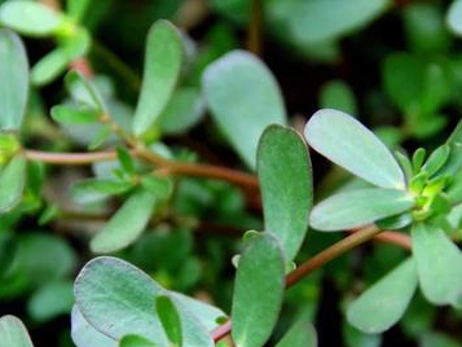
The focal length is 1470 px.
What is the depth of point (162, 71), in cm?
24.8
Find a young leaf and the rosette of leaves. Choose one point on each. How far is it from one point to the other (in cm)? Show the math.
Young leaf: at (285, 187), depth ≈ 21.7 cm
Rosette of leaves: at (418, 201), depth ≈ 21.7 cm
Gap across the image ≈ 2.0 cm
Depth gap = 21.7 - 21.7 = 0.0 cm
Distance = √(gap across the image² + depth gap²) = √(2.0² + 0.0²) = 2.0 cm
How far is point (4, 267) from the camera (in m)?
0.269
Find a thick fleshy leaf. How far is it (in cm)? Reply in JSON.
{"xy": [132, 306], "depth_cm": 21.3}
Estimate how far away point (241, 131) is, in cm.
27.1
